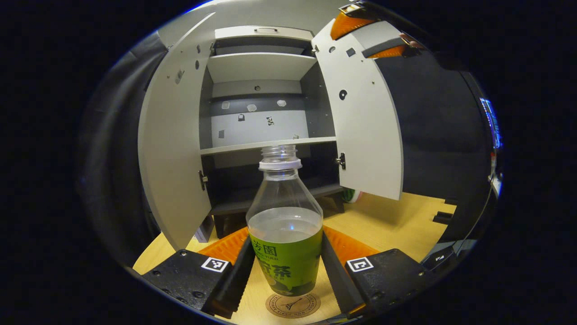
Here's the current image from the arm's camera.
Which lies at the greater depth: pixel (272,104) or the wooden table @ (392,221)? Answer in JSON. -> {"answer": "pixel (272,104)"}
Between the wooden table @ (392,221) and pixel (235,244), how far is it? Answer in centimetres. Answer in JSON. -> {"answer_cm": 51.1}
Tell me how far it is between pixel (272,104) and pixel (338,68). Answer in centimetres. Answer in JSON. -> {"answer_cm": 40.4}
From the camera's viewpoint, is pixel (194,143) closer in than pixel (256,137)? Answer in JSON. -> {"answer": true}
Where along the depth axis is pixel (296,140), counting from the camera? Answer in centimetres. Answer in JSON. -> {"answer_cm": 45.9}
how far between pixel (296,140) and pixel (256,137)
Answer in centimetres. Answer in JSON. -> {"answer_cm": 28.8}
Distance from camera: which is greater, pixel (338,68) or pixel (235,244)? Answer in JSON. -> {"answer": "pixel (338,68)"}
